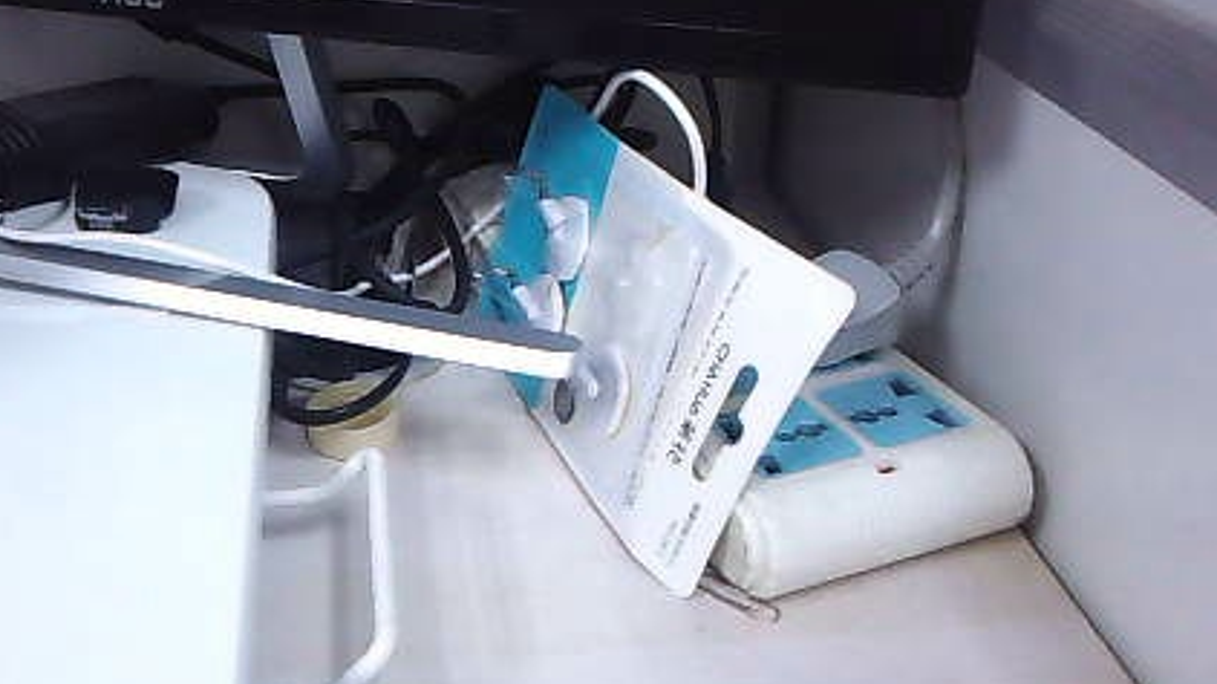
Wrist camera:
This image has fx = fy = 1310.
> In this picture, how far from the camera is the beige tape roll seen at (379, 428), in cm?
45
